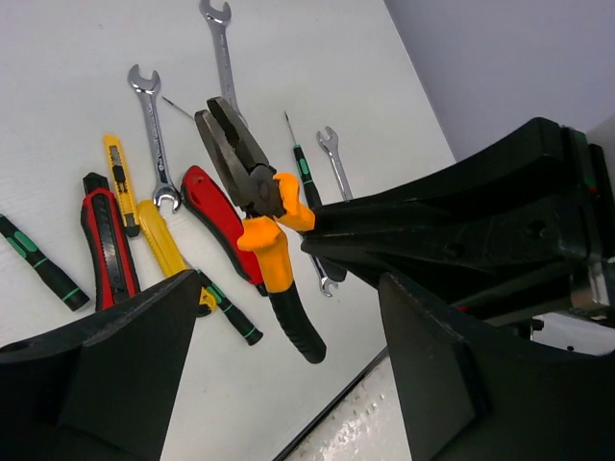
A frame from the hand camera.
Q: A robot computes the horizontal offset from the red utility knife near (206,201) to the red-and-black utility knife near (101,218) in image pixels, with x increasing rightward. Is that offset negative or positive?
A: negative
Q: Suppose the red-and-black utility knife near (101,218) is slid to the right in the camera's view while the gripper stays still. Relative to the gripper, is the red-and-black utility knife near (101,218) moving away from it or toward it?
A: toward it
